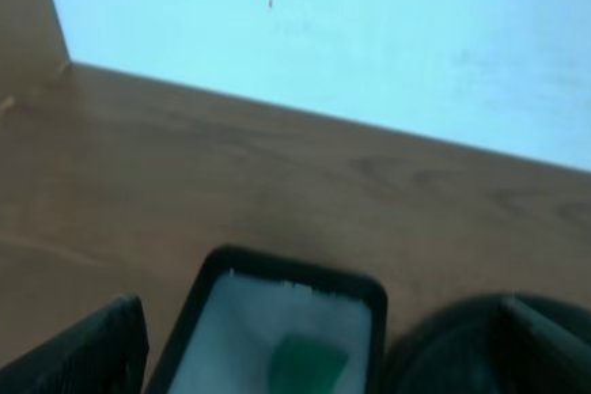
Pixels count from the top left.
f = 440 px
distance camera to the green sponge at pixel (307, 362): 386 mm
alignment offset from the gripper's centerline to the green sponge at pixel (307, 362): 9 mm left, 254 mm down
